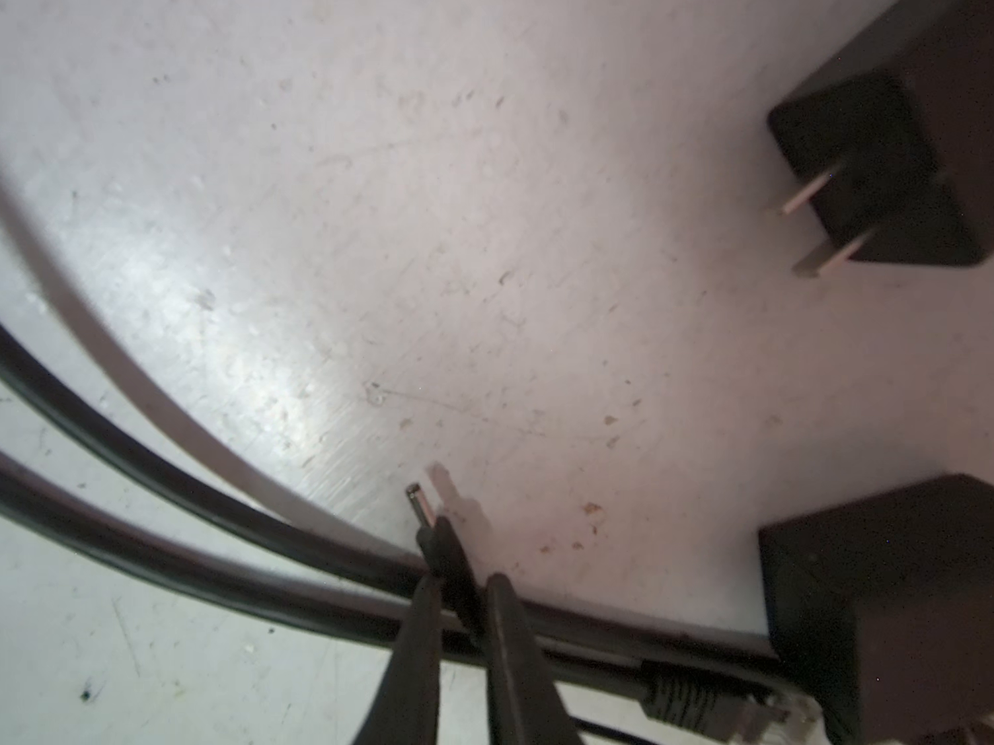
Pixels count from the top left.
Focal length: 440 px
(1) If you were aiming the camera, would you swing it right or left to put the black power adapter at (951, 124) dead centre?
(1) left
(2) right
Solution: 2
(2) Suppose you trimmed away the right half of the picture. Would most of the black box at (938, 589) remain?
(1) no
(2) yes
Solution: 1
